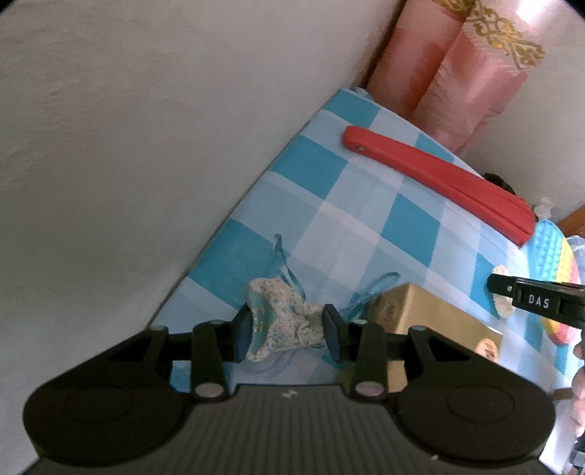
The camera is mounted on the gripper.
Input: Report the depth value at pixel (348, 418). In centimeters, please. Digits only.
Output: 5
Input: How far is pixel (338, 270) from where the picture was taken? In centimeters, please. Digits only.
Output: 20
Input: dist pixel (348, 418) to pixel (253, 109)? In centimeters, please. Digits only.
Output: 14
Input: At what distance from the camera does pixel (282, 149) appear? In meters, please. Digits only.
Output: 0.23
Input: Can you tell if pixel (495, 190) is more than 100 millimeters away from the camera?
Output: yes
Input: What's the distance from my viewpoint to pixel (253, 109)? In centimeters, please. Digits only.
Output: 13
